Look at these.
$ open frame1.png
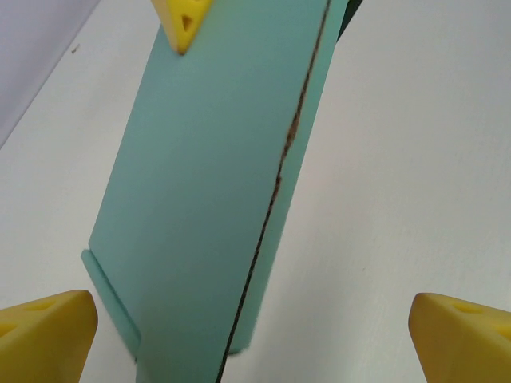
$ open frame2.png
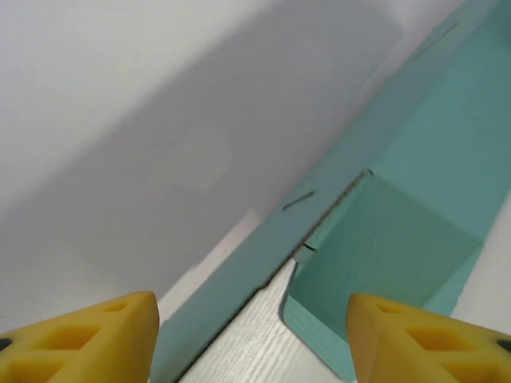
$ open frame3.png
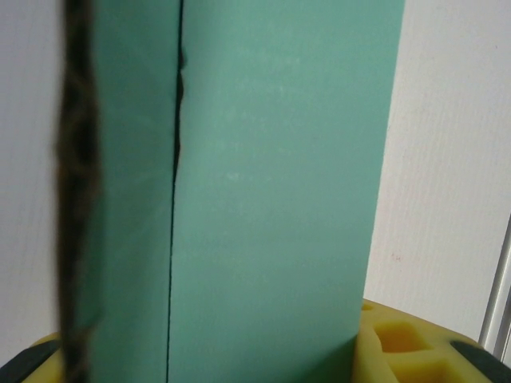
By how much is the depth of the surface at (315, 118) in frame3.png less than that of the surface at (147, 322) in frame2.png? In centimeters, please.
2.5 cm
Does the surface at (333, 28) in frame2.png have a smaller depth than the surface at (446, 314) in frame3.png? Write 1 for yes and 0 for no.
0
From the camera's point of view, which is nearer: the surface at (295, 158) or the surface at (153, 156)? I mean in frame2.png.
the surface at (153, 156)
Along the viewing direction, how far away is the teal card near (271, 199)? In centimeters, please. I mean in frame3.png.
6.0 cm
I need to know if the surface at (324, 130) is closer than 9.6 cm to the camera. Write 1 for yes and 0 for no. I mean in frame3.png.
1
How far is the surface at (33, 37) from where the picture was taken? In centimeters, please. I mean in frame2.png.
17.4 cm
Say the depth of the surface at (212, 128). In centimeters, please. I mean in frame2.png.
21.0 cm
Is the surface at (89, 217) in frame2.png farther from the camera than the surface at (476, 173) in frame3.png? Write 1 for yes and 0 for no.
0
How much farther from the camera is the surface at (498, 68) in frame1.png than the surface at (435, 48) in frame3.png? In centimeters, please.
4.3 cm
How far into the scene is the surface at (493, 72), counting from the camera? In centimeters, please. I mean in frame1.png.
24.4 cm
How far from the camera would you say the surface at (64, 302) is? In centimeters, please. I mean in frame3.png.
15.6 cm
